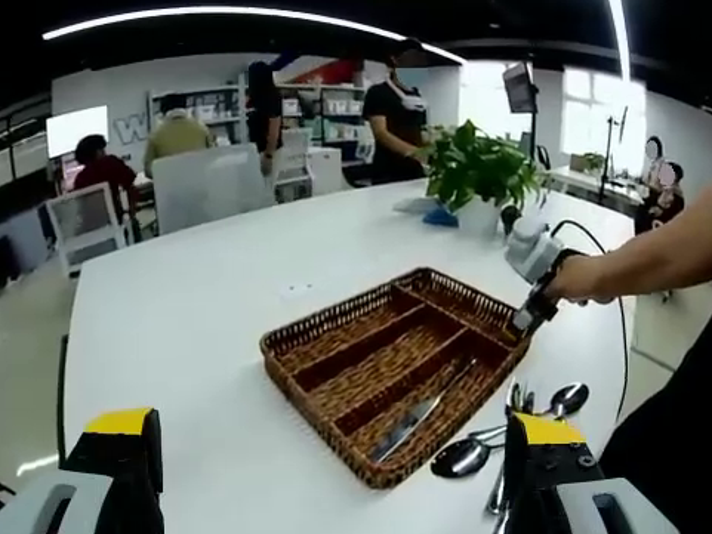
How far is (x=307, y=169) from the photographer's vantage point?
114.49 inches

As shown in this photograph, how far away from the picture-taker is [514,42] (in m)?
3.399

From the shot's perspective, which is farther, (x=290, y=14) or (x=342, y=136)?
(x=342, y=136)

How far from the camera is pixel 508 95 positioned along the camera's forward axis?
6.478 feet

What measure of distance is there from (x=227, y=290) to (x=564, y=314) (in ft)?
2.269

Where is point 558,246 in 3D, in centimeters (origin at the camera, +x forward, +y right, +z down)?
(34.5, 26.5, -2.6)

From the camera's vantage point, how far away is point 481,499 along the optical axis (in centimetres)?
23.8

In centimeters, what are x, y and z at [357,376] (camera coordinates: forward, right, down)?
(40.1, 0.3, 14.7)

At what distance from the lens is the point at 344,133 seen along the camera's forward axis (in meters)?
5.366

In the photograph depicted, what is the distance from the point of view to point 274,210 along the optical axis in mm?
1093

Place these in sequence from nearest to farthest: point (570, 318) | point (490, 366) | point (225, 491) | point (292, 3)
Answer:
point (225, 491), point (490, 366), point (570, 318), point (292, 3)

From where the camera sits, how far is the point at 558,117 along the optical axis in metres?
4.017

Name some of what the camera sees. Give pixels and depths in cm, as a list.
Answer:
- brown wicker tray (317, 333): 46.9 cm
- silver utensil (419, 417): 33.6 cm
- potted plant (484, 175): 76.4 cm

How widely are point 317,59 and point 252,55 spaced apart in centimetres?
127.3

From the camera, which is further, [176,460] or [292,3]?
[292,3]

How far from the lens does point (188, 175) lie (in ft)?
3.450

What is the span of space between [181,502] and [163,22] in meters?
5.250

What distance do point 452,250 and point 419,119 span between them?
3.821 ft
